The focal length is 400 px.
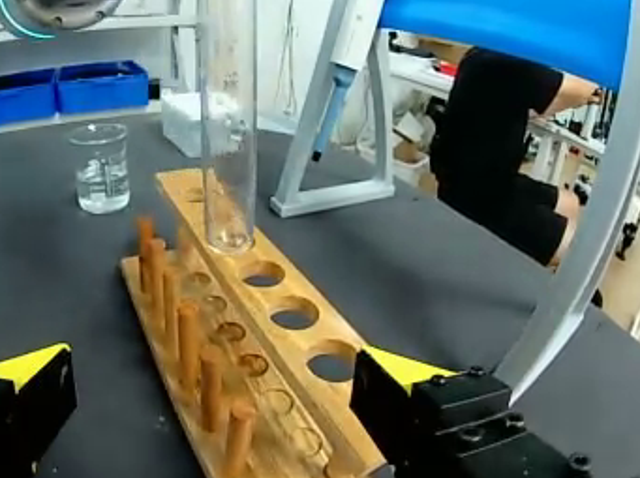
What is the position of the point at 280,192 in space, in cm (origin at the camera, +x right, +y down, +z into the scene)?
(-4.1, -4.9, 41.5)

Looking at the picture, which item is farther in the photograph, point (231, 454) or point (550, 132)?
point (550, 132)

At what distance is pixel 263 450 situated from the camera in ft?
0.588

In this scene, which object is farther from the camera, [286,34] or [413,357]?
[286,34]

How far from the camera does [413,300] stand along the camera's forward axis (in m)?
0.326

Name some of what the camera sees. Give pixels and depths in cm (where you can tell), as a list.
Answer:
- beaker (102, 169)
- pipette (350, 36): 29.8 cm

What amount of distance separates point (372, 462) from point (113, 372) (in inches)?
6.96

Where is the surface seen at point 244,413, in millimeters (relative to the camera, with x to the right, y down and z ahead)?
(-24, 64, 134)

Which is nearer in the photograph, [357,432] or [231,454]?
[357,432]

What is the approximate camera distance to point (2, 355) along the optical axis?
19.3 cm

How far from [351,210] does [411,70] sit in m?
1.870

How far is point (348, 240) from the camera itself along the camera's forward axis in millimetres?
393

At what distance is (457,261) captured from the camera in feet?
1.273

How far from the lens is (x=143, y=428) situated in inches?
7.36

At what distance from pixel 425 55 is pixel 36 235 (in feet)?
7.561

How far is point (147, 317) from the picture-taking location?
241 millimetres

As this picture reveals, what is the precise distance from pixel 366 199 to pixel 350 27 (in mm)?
220

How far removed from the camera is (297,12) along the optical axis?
2.388 m
